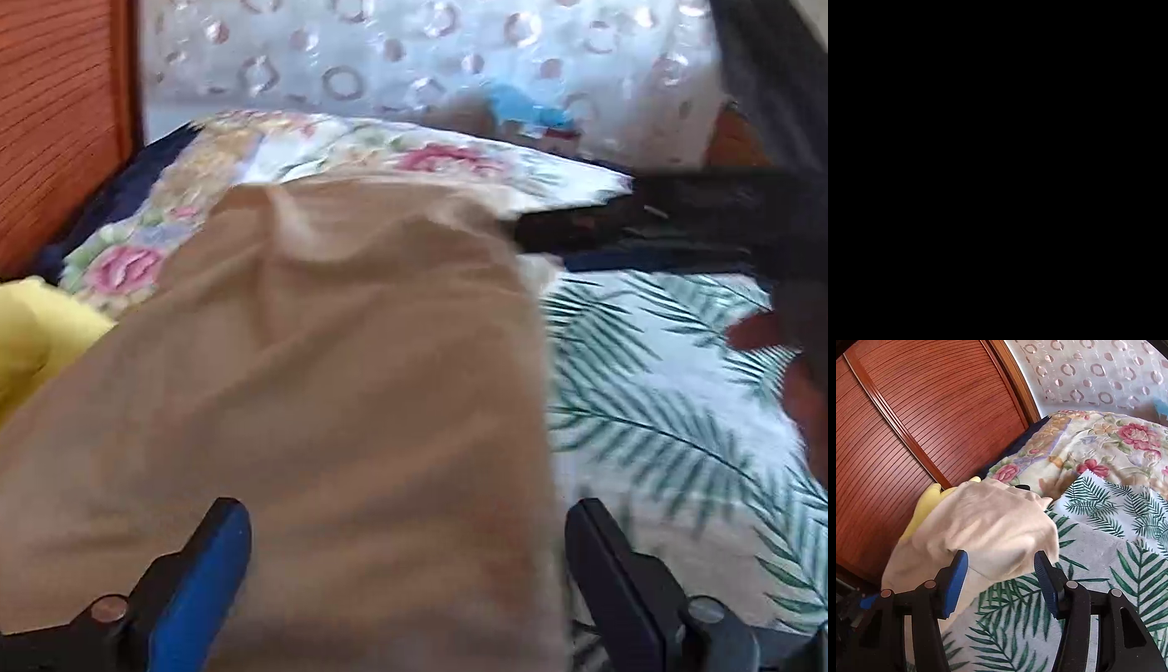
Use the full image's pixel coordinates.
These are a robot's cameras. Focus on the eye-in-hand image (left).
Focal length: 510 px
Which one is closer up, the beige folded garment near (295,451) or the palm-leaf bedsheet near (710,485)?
The beige folded garment
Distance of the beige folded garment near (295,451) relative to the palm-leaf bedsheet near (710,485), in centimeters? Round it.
Approx. 16 cm
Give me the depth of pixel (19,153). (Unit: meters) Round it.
Approx. 0.58 m
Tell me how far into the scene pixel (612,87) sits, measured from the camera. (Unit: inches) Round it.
Approx. 69 in
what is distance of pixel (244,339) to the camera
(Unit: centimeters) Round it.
Approx. 16 cm
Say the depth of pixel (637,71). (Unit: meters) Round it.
Approx. 1.69 m
